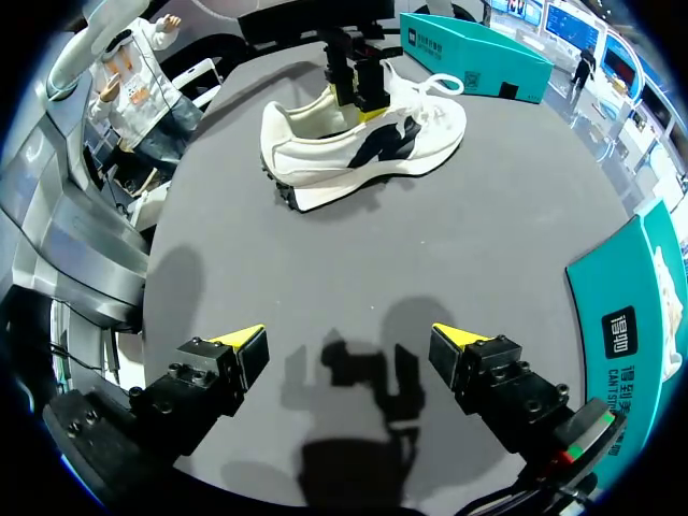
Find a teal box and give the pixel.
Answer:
[634,312]

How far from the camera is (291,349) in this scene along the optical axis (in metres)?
0.208

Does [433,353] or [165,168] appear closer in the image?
[433,353]

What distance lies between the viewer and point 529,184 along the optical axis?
25.3 cm

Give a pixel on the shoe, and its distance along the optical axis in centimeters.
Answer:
(355,151), 22.1 centimeters

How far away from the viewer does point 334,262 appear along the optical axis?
242 millimetres

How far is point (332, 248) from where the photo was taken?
24.9cm

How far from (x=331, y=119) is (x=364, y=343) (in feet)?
0.840

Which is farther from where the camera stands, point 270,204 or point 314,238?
point 270,204

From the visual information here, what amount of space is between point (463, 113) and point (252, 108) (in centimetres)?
44.1

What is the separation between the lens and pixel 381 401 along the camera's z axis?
0.581ft

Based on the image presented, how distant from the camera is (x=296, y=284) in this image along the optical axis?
0.777ft

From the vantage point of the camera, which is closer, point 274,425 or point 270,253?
point 274,425

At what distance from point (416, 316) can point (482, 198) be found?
0.575ft

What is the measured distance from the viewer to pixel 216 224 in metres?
0.288

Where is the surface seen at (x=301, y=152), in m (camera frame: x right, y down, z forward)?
(-0.044, -0.094, 0.207)

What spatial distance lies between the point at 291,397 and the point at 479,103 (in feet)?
1.915

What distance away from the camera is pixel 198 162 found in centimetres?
36.3

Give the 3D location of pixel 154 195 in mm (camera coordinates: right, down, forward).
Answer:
(-819, -227, 696)
